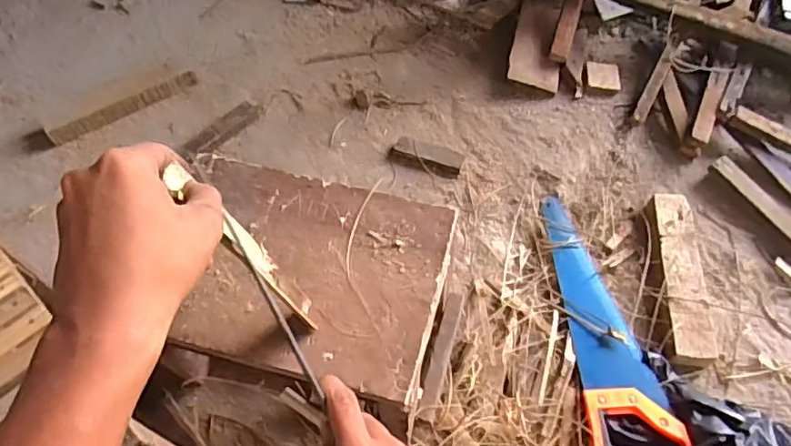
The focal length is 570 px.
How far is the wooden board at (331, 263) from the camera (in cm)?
60.7
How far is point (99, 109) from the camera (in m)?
0.989
